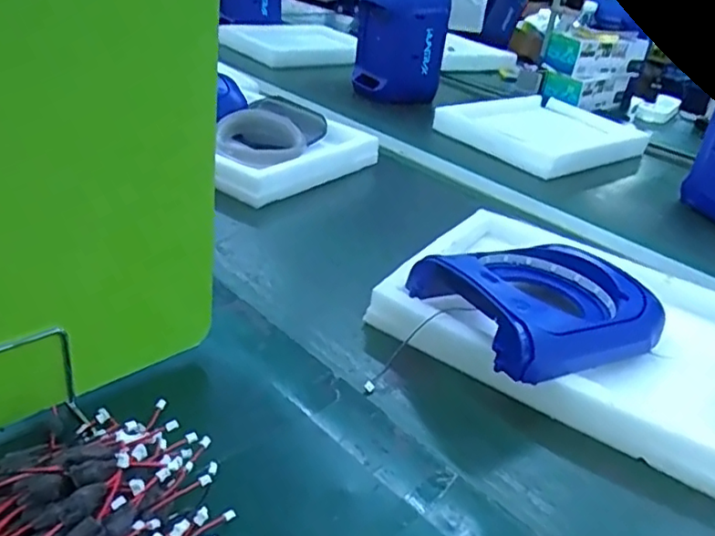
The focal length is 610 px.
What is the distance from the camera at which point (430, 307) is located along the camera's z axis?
1.971ft

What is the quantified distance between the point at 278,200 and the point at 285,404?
1.283 ft

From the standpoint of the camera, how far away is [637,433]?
1.641 ft

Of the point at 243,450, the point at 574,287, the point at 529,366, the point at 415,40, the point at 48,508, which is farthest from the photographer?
the point at 415,40

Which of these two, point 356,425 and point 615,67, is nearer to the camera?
point 356,425

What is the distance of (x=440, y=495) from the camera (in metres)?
0.44

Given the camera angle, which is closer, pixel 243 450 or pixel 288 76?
pixel 243 450

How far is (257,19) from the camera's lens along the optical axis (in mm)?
1415

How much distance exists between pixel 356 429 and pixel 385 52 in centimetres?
90.4

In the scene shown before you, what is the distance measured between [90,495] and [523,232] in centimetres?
61.6

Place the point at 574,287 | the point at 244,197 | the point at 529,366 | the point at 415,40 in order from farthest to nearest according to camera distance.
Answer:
the point at 415,40
the point at 244,197
the point at 574,287
the point at 529,366

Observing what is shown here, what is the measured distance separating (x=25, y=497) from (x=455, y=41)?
1421mm

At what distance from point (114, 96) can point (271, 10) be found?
1385mm

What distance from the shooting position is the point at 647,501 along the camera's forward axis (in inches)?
19.02

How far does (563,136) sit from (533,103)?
0.355ft

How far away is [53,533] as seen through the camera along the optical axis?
0.33m

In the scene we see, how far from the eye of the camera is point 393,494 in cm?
44.1

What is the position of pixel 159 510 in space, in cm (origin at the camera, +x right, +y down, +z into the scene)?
(-12.3, 15.0, 37.6)

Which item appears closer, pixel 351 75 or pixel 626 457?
pixel 626 457

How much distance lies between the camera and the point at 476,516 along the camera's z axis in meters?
0.43

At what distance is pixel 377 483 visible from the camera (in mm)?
447

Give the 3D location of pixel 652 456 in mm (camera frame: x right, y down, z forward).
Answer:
(242, 154, 499)

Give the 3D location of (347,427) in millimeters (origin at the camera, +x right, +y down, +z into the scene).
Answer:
(-8, 128, 488)
